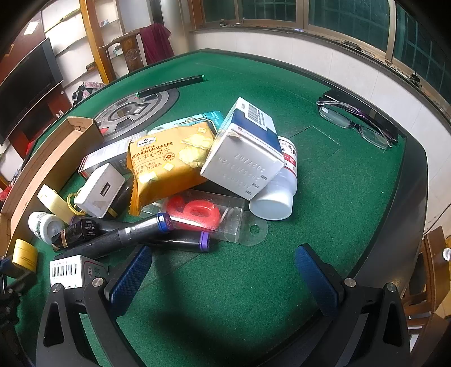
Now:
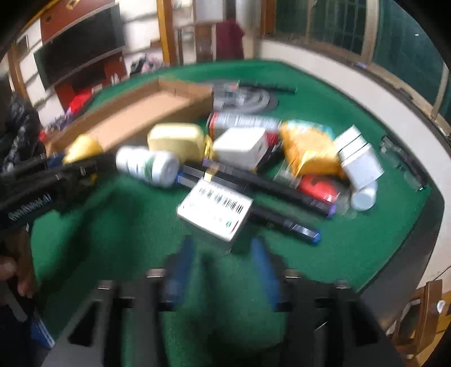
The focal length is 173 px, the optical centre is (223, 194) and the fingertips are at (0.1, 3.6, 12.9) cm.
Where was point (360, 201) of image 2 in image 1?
[265, 212]
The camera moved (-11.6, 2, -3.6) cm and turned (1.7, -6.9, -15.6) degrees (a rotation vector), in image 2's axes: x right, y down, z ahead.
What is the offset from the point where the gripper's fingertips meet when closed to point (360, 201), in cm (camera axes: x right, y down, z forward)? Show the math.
Same point in image 1: (265, 212)
Lens distortion: too large to triangulate
Depth ≈ 14.6 cm
Right of the camera ≈ 15.0 cm
Down from the camera ≈ 0.7 cm
From the fingertips = (right, down, depth) − fingertips = (15.0, 0.7, 14.6) − (0.1, 3.6, 12.9) = (14.9, -2.9, 1.7) cm
Is that point where the fingertips would close? no
